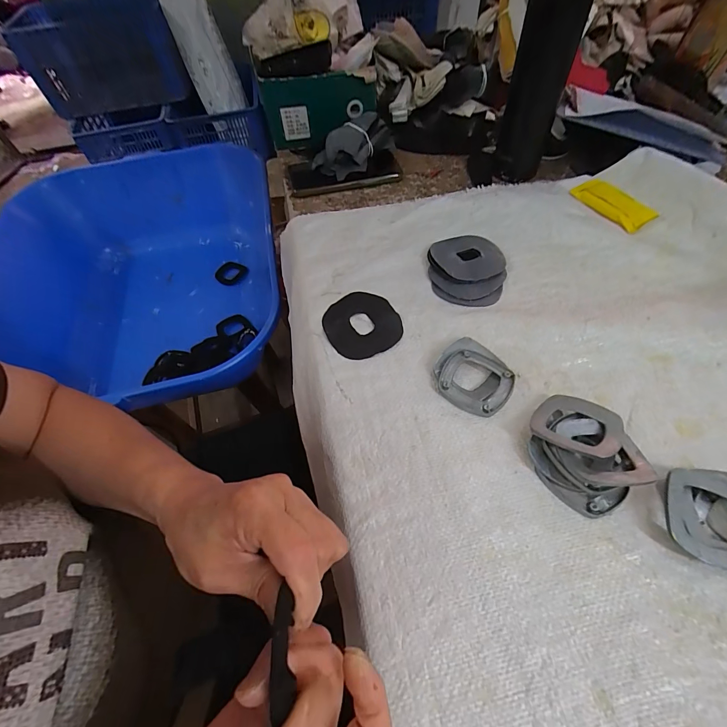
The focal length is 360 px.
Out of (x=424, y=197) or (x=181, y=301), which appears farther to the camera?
(x=181, y=301)

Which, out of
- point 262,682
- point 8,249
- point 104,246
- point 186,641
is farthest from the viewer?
point 104,246

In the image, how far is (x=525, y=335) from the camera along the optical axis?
1.175ft

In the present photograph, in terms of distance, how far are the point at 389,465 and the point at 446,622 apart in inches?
4.31

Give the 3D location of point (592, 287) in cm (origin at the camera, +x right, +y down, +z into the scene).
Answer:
(25.1, -8.3, 39.3)

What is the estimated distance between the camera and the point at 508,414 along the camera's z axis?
314 millimetres

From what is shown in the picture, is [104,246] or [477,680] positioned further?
[104,246]

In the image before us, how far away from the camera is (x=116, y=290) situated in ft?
2.542

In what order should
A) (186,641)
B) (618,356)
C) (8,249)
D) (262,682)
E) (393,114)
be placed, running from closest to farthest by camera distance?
(262,682) → (186,641) → (618,356) → (393,114) → (8,249)

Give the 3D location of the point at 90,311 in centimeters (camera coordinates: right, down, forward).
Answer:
(-57.5, -10.9, 75.3)

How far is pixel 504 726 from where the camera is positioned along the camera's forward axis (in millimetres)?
208

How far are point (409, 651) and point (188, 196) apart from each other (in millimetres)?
944

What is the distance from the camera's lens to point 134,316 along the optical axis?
2.467ft

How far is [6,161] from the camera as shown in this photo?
1.842 metres

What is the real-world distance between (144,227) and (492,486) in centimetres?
92.4

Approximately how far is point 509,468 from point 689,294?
0.946ft

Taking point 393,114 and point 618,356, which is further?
point 393,114

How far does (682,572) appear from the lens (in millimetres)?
246

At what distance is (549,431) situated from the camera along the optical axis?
283mm

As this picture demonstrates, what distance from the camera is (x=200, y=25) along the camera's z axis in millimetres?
1292

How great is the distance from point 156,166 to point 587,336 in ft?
2.992

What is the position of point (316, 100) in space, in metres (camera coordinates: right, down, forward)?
(-0.075, -0.414, 0.563)

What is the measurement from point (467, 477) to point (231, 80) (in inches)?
73.24
